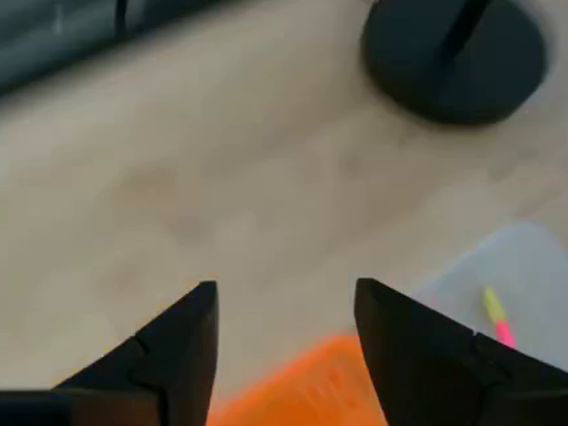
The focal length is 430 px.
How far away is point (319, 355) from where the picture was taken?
11.59 inches

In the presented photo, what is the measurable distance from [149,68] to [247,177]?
5.64 inches

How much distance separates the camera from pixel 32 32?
1.349 feet

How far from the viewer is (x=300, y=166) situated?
349 millimetres

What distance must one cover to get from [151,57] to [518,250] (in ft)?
1.12

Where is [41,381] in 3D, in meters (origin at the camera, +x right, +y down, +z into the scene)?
(-0.166, 0.116, 0.278)

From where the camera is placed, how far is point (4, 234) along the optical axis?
316 mm

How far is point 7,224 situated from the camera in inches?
12.54

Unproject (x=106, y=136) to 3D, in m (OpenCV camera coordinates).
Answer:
(-0.151, -0.065, 0.353)

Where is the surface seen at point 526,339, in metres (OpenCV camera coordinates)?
(0.163, 0.086, 0.305)

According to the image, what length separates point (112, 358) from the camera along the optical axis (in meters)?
0.06

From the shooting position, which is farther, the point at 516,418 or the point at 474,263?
the point at 474,263

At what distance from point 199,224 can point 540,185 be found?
0.875ft

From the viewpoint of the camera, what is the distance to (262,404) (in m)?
0.28

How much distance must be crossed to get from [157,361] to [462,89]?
35.3 cm

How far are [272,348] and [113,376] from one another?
0.25 metres

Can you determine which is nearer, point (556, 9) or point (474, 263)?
point (474, 263)

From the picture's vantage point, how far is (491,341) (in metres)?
0.07

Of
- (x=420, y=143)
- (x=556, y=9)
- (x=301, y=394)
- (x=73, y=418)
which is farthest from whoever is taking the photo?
(x=556, y=9)

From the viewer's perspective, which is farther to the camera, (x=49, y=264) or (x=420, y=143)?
(x=420, y=143)

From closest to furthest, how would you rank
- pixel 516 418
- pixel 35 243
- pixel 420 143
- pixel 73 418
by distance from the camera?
pixel 73 418
pixel 516 418
pixel 35 243
pixel 420 143

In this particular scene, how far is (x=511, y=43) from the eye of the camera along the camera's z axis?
373mm

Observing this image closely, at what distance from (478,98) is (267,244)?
0.663 feet
